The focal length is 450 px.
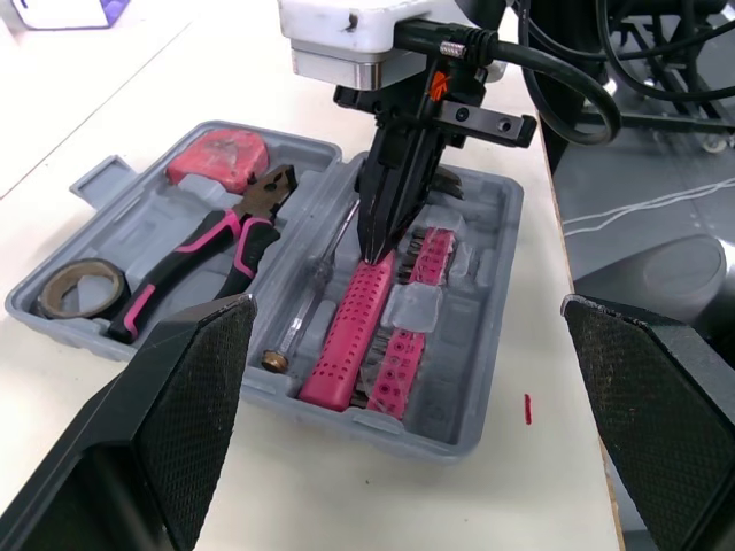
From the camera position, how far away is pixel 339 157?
324 mm

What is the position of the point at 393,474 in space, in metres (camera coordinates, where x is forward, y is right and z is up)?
(0.193, 0.011, -0.086)

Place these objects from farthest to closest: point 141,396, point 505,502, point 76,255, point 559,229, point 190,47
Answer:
1. point 190,47
2. point 559,229
3. point 76,255
4. point 505,502
5. point 141,396

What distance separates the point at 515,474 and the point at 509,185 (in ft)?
0.629

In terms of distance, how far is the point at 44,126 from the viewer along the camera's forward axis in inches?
14.76

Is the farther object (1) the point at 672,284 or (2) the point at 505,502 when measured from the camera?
(1) the point at 672,284

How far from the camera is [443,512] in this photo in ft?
0.604

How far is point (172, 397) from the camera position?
0.207ft

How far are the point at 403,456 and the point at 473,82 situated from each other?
0.544 ft

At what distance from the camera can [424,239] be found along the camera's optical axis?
275mm

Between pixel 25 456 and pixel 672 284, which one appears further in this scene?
pixel 672 284

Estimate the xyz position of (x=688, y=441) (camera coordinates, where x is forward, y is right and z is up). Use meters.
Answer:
(0.063, 0.045, -0.024)

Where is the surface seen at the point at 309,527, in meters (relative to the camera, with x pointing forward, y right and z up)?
(0.177, -0.023, -0.100)

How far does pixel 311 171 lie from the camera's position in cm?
31.7

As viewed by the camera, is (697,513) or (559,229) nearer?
(697,513)

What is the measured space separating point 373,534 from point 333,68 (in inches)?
6.90

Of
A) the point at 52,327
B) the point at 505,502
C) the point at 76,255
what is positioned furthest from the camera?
the point at 76,255

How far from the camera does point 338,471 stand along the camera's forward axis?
0.192m

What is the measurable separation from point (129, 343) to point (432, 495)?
0.528ft

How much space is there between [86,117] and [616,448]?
44.9cm

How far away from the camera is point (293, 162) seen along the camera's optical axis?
0.331m

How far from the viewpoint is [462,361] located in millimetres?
226

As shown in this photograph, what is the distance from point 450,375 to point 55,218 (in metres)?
0.270
